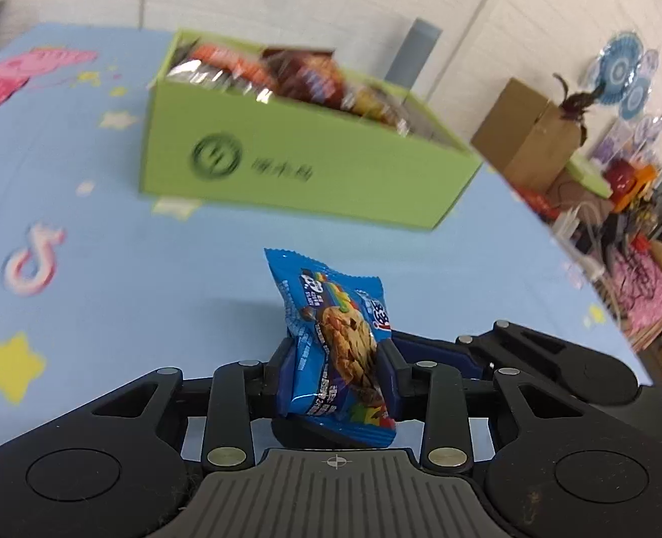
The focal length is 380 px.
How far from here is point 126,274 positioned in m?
0.20

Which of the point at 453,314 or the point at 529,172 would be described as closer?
the point at 453,314

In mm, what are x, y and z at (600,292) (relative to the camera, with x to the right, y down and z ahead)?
(629, 59, 711)

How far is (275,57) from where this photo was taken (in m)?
0.27

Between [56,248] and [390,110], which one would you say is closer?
[56,248]

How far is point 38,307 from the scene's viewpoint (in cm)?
16.1

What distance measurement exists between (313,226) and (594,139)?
4.657 feet

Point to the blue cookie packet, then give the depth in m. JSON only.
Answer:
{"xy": [333, 340], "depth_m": 0.137}

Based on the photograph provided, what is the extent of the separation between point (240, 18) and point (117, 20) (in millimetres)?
234

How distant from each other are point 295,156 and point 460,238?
22.0 cm

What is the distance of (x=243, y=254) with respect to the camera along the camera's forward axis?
0.829ft

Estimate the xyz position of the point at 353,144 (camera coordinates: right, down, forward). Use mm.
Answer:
(17, -93, 269)

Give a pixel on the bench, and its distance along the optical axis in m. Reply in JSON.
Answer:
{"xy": [107, 257], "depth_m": 0.203}

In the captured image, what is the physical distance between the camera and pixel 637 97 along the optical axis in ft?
3.31

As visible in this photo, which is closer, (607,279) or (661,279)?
(607,279)

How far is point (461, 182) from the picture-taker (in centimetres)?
33.0

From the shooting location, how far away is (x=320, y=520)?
0.155 feet

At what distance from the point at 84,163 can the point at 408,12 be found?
2.316ft

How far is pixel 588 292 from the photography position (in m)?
0.47
